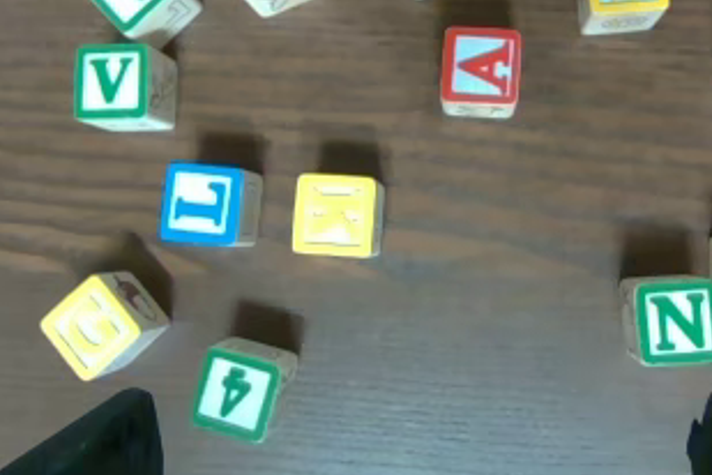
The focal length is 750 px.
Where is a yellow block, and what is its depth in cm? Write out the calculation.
Location: (339, 201)
Edges: (296, 213), (381, 218)
Size in pixels = sqrt((381 - 296)^2 + (218 - 213)^2) = 85 px
Actual size: about 3.3 cm
Depth = focal length * actual size / size in pixels = 750 * 3.3 / 85 = 29.1 cm
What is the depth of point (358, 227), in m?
0.284
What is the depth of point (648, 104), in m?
0.311
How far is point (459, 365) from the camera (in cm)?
30.6
